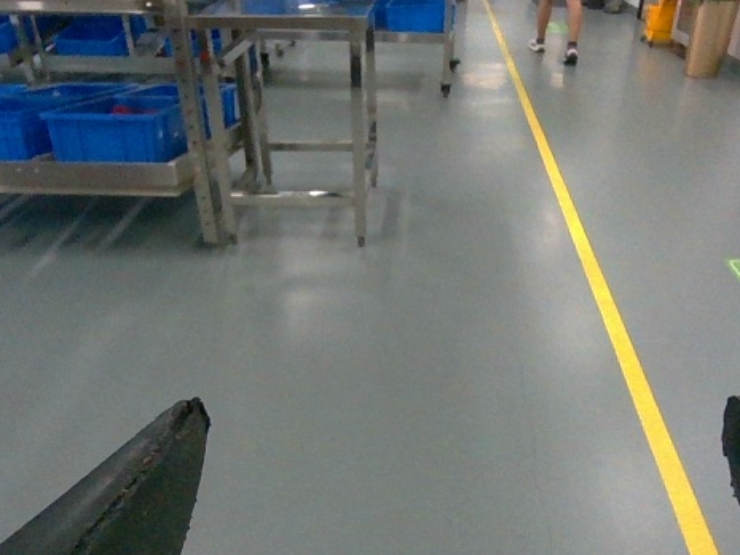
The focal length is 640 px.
The camera sees point (224, 137) at a depth of 2.17 m.
The camera sees point (616, 503) at a depth of 1.30 m.
The camera sees point (184, 118) at a depth of 2.07 m.
